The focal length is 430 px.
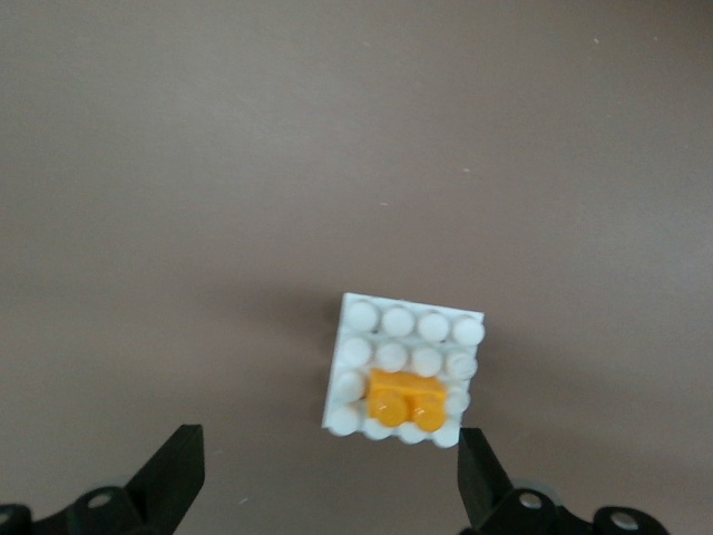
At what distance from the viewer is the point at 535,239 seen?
389 millimetres

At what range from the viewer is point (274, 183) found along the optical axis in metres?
0.365

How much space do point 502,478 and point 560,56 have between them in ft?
1.219

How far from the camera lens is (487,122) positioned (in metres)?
0.370

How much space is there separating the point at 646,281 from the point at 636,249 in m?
0.033

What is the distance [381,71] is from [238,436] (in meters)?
0.346

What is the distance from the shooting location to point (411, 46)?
0.356m

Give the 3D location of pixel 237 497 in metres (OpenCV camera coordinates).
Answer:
(-0.116, 0.214, 0.407)

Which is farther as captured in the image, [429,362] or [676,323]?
[676,323]

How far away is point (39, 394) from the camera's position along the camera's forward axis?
14.83 inches

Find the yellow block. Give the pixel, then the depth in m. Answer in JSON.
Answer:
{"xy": [407, 399], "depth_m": 0.347}

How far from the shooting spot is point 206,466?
40.0 cm

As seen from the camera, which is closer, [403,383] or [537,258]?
[403,383]

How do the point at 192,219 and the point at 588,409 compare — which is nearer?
the point at 192,219

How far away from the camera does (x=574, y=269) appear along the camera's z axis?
0.396m

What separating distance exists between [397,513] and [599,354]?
0.250 m

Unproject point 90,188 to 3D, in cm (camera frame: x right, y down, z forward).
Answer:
(-22.2, -6.9, 35.4)

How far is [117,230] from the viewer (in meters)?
0.361
